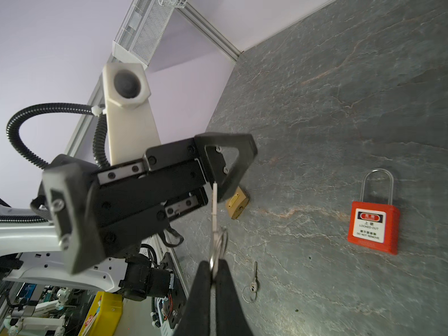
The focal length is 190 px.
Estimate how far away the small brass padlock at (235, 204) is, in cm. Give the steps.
Real span ≈ 6.2 cm
Edges: (228, 214), (246, 191)
Span in the image = √((246 - 228)² + (214 - 191)²) = 29 px
Distance from the camera = focal length × real span / span in the image = 190 × 6.2 / 29 = 40.6 cm
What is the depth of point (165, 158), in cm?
17.2
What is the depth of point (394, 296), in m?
0.187
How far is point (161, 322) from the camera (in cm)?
49.3
